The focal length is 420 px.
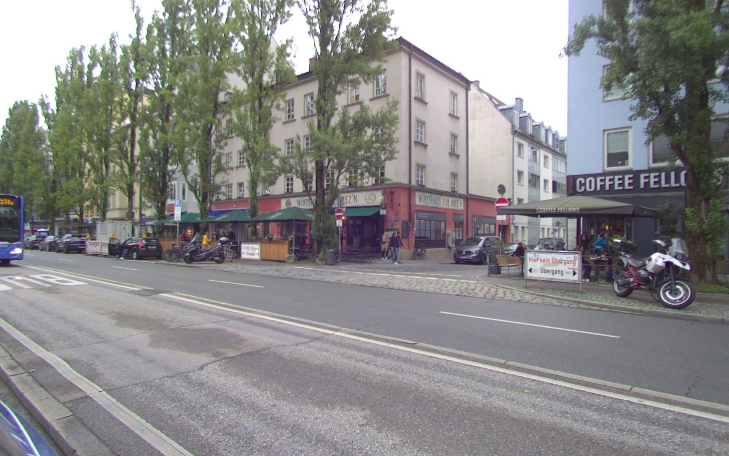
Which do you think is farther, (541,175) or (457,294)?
(541,175)

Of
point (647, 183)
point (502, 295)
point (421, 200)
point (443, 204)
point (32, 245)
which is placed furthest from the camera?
point (32, 245)

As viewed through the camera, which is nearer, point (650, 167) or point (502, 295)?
point (502, 295)

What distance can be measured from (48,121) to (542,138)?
65.9m

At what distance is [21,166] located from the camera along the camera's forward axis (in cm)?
6970

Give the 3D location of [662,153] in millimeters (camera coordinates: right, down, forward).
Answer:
(12682, -3097, 18048)

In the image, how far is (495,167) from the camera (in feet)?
137

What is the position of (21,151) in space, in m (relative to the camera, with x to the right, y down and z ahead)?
(-53.52, -11.62, 63.14)

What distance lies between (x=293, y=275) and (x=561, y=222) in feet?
141

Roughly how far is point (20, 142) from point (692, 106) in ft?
293

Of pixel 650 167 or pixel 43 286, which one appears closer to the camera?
pixel 43 286

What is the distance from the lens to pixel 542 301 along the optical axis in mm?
9921

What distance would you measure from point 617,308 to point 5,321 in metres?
11.3

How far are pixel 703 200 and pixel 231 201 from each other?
34.7 meters

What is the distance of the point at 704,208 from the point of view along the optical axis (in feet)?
40.1

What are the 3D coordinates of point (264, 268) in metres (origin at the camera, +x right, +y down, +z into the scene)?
(-4.67, 1.83, 19.39)

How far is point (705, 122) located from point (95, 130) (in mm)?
49027

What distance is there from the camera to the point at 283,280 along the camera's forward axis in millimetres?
14753

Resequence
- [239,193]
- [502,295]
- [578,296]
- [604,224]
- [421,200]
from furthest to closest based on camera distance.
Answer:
[239,193] → [421,200] → [604,224] → [502,295] → [578,296]

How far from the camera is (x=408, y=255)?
2702 centimetres

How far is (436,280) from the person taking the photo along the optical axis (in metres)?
14.0

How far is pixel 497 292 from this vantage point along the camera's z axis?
11188mm

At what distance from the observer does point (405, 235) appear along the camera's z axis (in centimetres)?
2673
